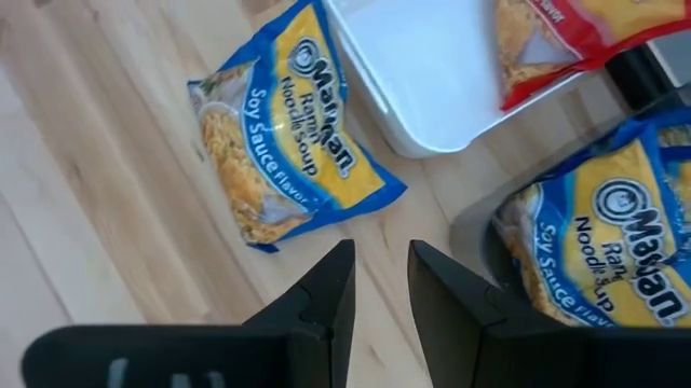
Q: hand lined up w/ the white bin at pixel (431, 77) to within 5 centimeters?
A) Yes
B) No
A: B) No
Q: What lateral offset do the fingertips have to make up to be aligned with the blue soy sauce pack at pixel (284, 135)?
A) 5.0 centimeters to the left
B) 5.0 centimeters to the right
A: A) 5.0 centimeters to the left
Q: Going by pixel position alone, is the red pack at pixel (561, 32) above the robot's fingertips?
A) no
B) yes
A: B) yes
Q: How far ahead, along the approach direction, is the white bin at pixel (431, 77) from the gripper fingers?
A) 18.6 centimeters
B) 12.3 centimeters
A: A) 18.6 centimeters
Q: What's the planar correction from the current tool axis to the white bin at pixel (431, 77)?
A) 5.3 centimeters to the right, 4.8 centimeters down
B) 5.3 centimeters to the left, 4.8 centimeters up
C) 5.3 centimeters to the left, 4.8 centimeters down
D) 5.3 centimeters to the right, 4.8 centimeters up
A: D) 5.3 centimeters to the right, 4.8 centimeters up
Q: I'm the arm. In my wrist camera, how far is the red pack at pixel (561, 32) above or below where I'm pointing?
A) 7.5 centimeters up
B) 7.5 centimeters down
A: A) 7.5 centimeters up
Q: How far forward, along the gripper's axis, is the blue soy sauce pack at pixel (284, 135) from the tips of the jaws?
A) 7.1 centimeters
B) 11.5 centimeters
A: B) 11.5 centimeters
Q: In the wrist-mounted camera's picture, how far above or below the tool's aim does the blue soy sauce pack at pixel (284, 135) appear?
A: 1.6 centimeters up
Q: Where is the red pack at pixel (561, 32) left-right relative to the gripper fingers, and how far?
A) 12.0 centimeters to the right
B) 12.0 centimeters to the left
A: A) 12.0 centimeters to the right
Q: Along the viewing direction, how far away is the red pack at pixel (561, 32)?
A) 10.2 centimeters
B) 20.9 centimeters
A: B) 20.9 centimeters
